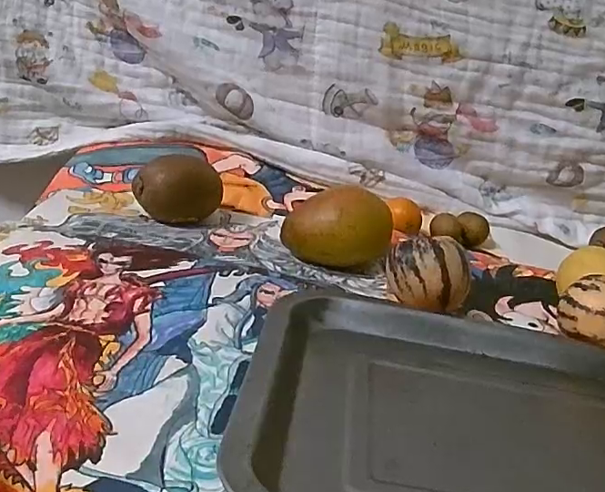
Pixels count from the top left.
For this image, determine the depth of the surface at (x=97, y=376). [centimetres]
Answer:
28.6 centimetres
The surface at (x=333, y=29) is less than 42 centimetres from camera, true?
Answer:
No
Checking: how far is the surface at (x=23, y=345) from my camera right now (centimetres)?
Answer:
29.5 centimetres
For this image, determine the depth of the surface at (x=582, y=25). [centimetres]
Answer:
55.6 centimetres
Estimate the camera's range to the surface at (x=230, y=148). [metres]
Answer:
0.615 metres
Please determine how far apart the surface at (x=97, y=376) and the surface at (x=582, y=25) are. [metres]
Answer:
0.509 metres
